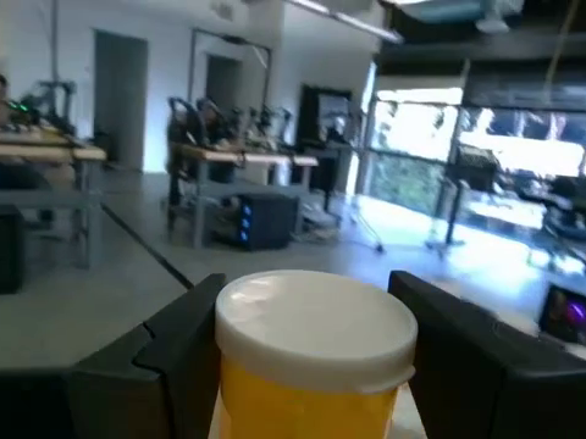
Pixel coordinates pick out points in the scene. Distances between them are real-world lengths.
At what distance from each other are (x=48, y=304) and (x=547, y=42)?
194.64 inches

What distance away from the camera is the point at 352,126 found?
4.347 m

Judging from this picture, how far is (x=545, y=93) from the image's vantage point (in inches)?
162.46

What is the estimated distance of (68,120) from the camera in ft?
9.303

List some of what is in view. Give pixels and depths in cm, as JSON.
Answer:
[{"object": "white cap", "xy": [318, 320], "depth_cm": 8.0}]

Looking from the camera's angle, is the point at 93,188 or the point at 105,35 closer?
the point at 93,188

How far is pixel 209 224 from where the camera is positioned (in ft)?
11.569

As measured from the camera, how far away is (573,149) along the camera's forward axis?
3.842m

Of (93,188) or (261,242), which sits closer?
(93,188)

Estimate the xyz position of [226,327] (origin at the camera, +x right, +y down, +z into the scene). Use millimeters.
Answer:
(-13, 21, 77)

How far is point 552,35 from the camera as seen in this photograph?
4087 millimetres

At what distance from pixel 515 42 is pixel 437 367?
16.966 feet

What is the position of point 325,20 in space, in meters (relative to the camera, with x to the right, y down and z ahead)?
(0.393, -2.466, 4.919)

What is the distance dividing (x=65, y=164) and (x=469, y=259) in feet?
12.097

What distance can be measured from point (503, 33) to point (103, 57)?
4.602 meters

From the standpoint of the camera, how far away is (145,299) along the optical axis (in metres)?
2.323

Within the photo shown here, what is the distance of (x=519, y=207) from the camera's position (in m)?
4.062

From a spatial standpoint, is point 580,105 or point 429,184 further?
point 429,184
